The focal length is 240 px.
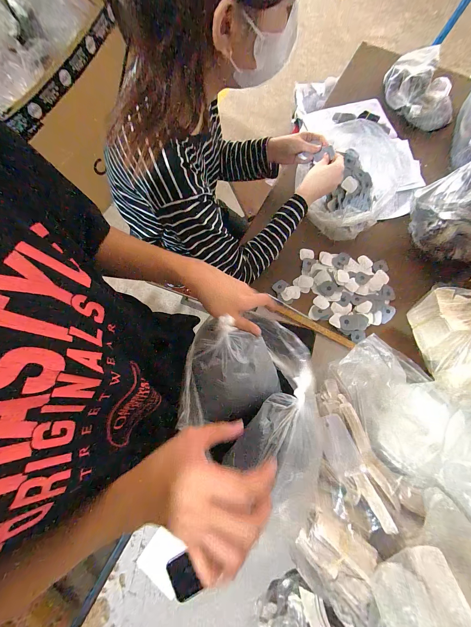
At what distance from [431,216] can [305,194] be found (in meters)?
0.317

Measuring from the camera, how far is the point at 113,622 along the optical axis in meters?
0.479

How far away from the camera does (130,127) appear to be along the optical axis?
377mm

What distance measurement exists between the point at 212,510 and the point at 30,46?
2.072 metres

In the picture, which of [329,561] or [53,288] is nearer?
[53,288]

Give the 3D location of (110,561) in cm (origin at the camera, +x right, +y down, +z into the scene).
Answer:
(-26.9, 53.3, 51.2)

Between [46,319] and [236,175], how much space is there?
2.356ft

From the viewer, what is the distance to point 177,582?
0.482 m

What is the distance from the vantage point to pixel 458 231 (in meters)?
0.550

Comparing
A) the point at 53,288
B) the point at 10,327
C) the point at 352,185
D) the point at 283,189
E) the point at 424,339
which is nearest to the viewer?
the point at 10,327

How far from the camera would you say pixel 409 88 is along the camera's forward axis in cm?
70.2

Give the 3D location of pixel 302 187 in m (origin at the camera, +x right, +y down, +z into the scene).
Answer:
(0.153, -0.287, 0.543)

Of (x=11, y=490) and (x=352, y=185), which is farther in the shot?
(x=352, y=185)

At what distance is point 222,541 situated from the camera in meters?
0.211

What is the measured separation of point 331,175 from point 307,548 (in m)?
0.677

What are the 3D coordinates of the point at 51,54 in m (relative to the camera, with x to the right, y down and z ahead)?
(-0.934, -1.315, 1.207)

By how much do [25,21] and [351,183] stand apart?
6.551ft

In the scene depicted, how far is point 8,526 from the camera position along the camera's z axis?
0.577 ft

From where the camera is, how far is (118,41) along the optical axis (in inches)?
43.40

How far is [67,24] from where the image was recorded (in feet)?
4.151

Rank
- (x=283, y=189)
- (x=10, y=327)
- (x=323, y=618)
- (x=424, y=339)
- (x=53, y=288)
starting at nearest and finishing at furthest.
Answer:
(x=10, y=327)
(x=53, y=288)
(x=323, y=618)
(x=424, y=339)
(x=283, y=189)

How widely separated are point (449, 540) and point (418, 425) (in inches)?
6.31
